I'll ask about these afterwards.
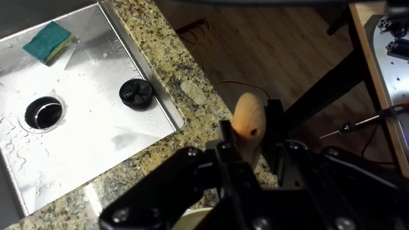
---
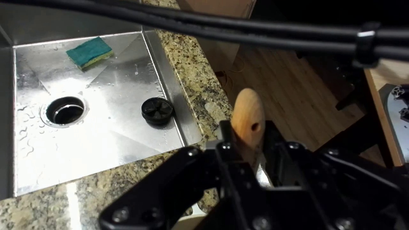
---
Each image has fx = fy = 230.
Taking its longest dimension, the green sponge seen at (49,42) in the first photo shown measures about 114mm.
